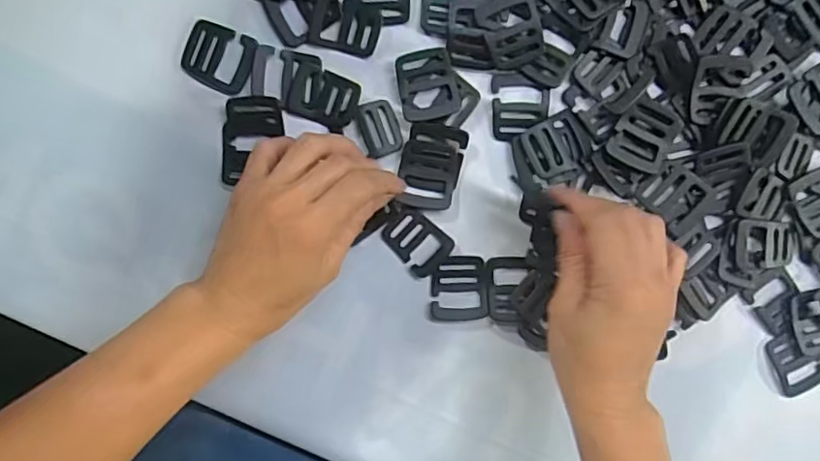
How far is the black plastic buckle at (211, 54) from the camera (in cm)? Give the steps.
Edges: (185, 43), (251, 71)
Real size ~ 4.5 cm
Size in pixels = sqrt((251 - 185)**2 + (71 - 43)**2) = 72 px
Focal length ~ 610 px
Distance = focal length * real size / size in pixels = 610 * 4.5 / 72 = 38.1 cm
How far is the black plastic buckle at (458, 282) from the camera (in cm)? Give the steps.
Edges: (458, 255), (458, 321)
Real size ~ 4.4 cm
Size in pixels = 321 - 255 = 66 px
Distance = focal length * real size / size in pixels = 610 * 4.4 / 66 = 40.7 cm
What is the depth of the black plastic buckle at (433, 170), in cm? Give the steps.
Edges: (435, 141), (420, 209)
Real size ~ 4.5 cm
Size in pixels = sqrt((435 - 420)**2 + (209 - 141)**2) = 70 px
Distance = focal length * real size / size in pixels = 610 * 4.5 / 70 = 39.2 cm
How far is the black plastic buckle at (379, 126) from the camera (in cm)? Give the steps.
Edges: (368, 102), (390, 154)
Real size ~ 3.7 cm
Size in pixels = sqrt((390 - 368)**2 + (154 - 102)**2) = 56 px
Distance = focal length * real size / size in pixels = 610 * 3.7 / 56 = 40.3 cm
